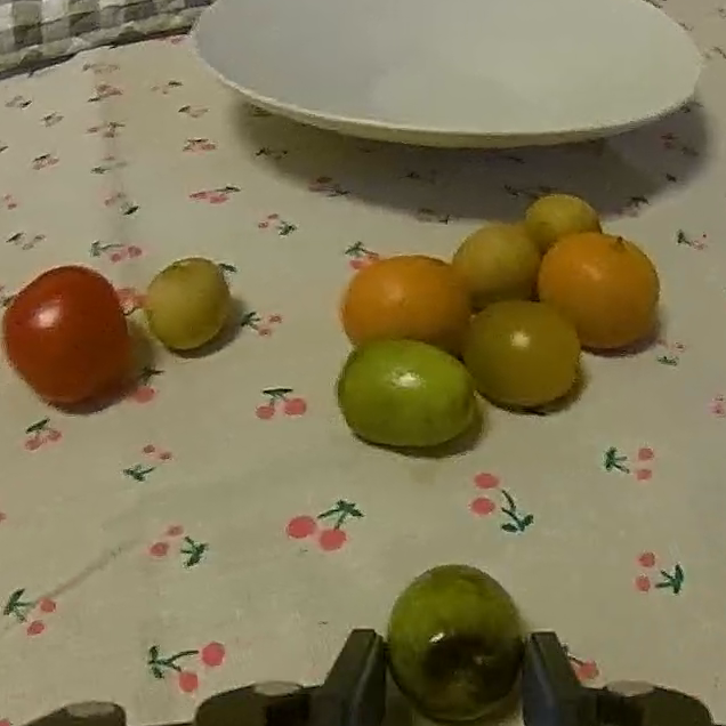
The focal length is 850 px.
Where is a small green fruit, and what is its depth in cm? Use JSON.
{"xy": [452, 642], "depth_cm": 14.9}
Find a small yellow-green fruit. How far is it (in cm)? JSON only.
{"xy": [185, 305], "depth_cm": 23.5}
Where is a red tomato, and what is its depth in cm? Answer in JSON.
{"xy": [67, 332], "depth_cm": 21.4}
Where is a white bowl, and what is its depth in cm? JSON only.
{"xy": [446, 43], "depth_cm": 38.2}
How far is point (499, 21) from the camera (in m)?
0.384
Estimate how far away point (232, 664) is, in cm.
17.8
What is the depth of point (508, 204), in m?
0.307
